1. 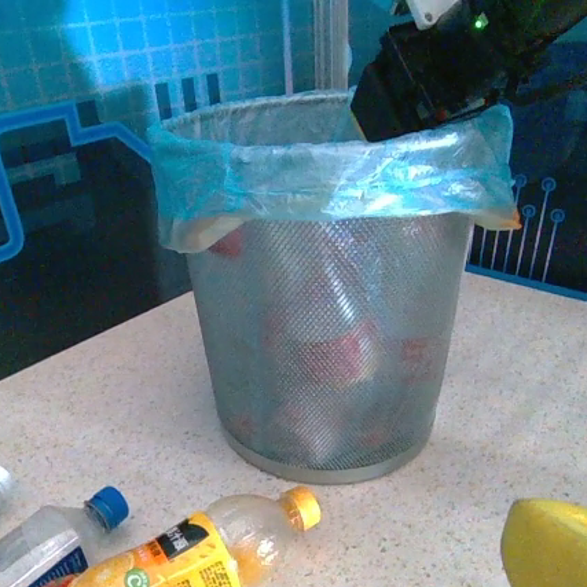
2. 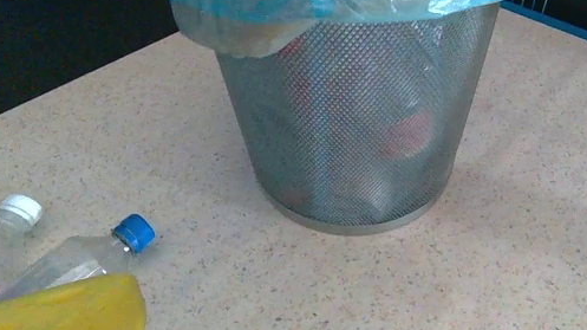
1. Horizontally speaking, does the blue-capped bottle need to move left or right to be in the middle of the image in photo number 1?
Right.
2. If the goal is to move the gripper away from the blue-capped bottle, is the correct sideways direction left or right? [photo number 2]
Right.
